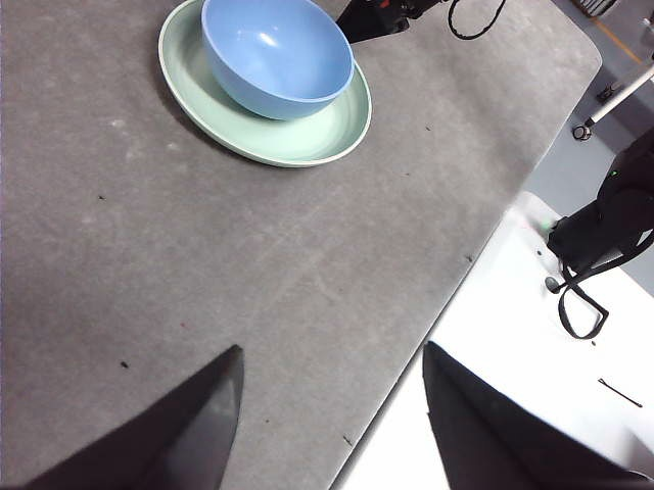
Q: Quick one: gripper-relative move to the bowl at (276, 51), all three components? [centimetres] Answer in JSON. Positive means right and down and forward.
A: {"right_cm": -5.9, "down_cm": -9.0, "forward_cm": 39.6}
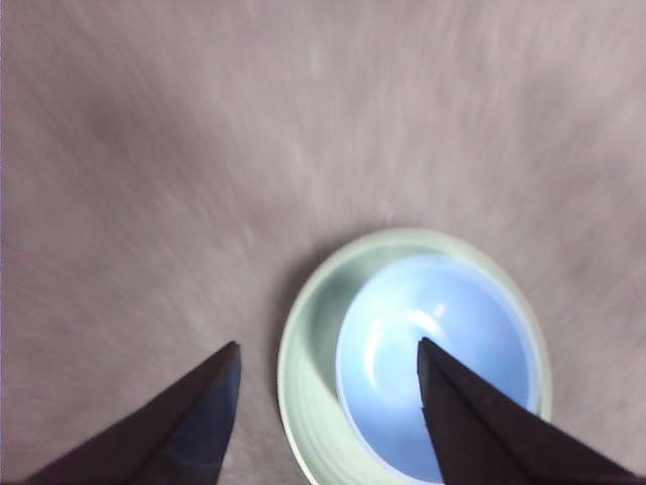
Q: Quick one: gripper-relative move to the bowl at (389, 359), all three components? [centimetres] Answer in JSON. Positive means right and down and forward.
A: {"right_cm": 4.3, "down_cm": 13.3, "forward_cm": 19.0}
